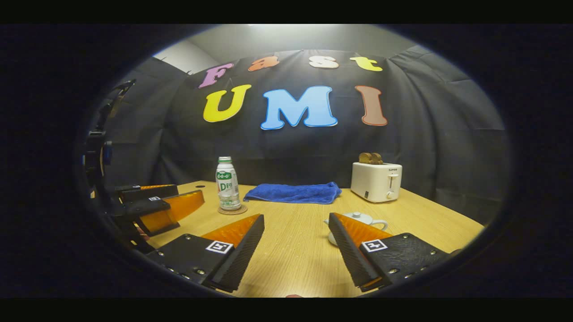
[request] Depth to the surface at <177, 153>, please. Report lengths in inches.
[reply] 31.0 in
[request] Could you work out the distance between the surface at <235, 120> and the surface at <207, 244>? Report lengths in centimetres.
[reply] 78.1 cm
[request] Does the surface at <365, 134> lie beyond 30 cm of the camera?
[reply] yes
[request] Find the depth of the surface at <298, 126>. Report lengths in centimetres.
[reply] 65.4 cm
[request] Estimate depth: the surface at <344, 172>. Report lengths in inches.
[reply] 24.7 in
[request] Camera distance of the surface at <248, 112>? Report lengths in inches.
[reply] 27.9 in
